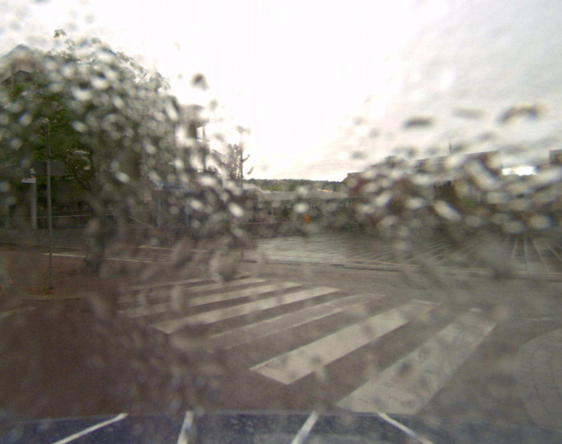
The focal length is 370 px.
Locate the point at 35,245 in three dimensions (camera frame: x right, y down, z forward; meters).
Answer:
(-14.36, 1.39, 19.16)

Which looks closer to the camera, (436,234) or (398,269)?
(398,269)

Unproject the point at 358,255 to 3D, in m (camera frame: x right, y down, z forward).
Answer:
(3.73, 1.81, 21.42)

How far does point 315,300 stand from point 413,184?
6941 centimetres

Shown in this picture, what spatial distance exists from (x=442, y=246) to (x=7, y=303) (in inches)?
2720

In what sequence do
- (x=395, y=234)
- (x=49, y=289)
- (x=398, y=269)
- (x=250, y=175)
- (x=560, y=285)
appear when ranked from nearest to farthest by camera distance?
(x=49, y=289) < (x=560, y=285) < (x=398, y=269) < (x=250, y=175) < (x=395, y=234)

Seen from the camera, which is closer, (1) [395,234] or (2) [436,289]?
(2) [436,289]

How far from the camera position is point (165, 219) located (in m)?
37.9

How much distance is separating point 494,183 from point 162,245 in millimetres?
68938

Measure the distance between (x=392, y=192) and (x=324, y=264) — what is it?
165ft

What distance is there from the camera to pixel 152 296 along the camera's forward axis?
788 centimetres

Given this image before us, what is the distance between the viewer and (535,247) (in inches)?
2491

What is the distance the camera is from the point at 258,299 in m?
8.73

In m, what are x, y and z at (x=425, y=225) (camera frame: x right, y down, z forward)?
(22.66, 0.68, 70.02)

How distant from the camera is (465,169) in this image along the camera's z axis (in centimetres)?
7699

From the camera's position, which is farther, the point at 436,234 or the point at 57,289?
the point at 436,234

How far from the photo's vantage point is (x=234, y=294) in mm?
9153

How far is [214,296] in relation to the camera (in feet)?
28.9

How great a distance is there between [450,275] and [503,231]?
57.7 m

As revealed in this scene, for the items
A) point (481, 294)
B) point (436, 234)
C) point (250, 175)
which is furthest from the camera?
point (436, 234)

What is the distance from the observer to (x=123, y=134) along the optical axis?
8.14 m

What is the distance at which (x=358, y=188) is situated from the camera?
67.4 m

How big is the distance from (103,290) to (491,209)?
2634 inches
